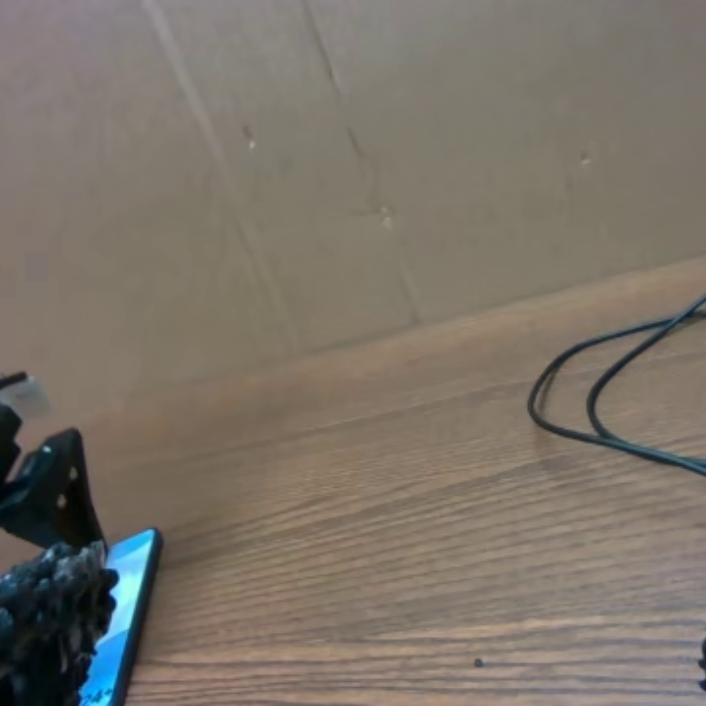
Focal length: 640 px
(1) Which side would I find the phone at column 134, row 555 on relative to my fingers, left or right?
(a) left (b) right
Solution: (a)
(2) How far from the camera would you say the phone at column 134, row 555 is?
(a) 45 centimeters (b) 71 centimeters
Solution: (a)
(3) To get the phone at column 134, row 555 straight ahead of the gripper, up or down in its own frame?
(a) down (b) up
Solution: (a)
